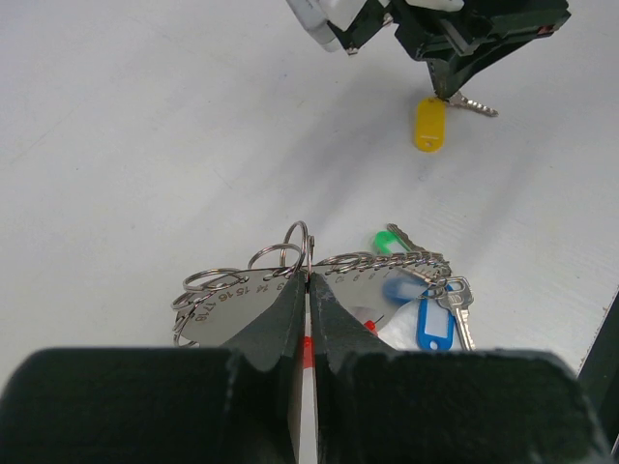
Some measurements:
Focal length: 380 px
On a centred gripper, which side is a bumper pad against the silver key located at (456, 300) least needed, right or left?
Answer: Left
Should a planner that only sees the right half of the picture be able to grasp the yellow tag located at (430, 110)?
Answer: Yes
